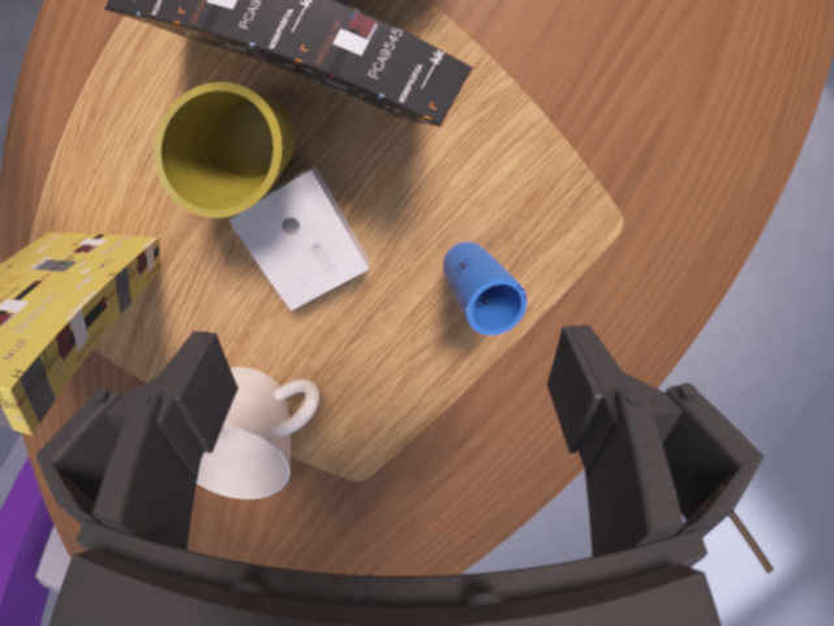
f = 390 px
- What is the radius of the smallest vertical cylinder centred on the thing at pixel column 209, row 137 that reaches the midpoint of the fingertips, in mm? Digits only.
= 84
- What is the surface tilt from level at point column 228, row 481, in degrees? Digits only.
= 88
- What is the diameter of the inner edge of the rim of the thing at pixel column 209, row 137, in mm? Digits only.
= 55
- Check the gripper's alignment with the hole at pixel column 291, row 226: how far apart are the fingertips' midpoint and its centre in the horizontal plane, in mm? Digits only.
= 42
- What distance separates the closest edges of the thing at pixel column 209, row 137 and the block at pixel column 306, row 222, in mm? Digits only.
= 5
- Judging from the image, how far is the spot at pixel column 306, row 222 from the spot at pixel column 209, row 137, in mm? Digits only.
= 83
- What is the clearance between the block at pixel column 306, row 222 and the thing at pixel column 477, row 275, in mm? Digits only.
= 53
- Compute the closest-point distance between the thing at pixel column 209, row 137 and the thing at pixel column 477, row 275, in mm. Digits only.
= 119
